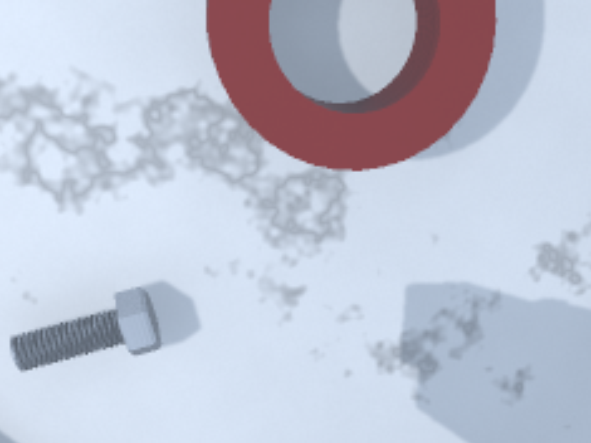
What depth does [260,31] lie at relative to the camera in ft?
0.548

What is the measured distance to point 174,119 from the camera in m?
0.188

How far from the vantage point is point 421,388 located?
0.682ft

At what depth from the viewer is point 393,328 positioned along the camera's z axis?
0.204 metres

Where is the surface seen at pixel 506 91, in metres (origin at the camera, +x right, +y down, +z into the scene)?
(0.046, -0.028, 0.194)

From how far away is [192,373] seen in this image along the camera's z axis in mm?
201

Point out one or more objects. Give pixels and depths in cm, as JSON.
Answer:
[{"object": "bolt", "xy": [91, 333], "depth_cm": 18.7}]

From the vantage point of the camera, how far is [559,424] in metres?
0.214

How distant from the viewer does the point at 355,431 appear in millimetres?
208

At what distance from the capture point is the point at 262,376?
0.665ft
